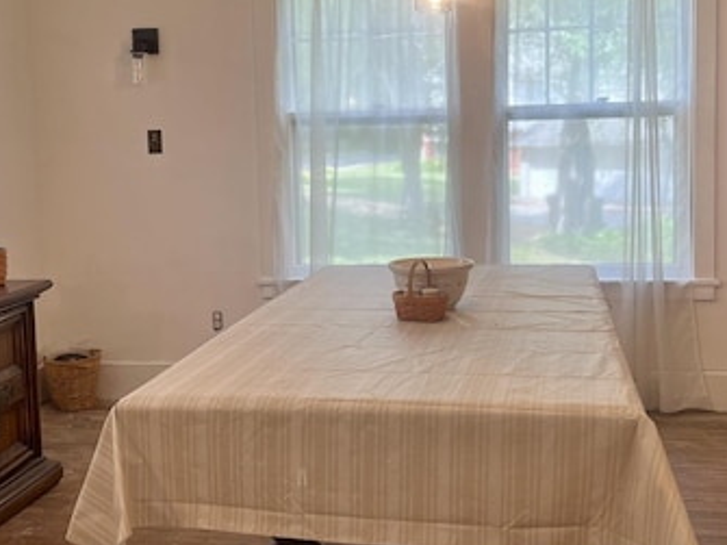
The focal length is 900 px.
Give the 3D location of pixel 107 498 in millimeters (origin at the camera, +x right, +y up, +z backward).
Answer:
(-519, -455, -1857)

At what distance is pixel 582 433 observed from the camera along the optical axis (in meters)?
1.70

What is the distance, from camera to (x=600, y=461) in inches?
67.1

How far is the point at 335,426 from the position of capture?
1777mm

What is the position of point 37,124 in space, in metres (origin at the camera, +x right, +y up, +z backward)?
(-1.60, 0.73, -4.38)

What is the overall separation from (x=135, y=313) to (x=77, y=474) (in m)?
1.08

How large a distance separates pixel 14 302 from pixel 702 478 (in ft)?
8.36

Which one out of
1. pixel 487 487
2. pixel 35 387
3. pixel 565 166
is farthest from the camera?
pixel 565 166

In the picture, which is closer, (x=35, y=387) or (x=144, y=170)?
(x=35, y=387)

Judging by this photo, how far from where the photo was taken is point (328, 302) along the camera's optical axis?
2.77 metres

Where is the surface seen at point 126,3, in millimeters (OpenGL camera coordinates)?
(-1127, 1283, -4221)

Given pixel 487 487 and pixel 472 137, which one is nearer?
pixel 487 487

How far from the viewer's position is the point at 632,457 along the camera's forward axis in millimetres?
1686

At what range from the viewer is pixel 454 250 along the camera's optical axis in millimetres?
4106

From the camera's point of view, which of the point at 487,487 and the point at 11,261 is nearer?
the point at 487,487

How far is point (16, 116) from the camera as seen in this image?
4.22 meters

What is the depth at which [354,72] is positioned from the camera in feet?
13.4

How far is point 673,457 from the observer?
11.6 feet

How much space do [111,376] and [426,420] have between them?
3.10 meters

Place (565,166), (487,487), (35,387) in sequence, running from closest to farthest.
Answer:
(487,487) < (35,387) < (565,166)

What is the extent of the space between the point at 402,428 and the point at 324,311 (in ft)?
3.01

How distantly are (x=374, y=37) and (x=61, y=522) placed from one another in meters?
2.38

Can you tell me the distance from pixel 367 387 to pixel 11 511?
1.85 m
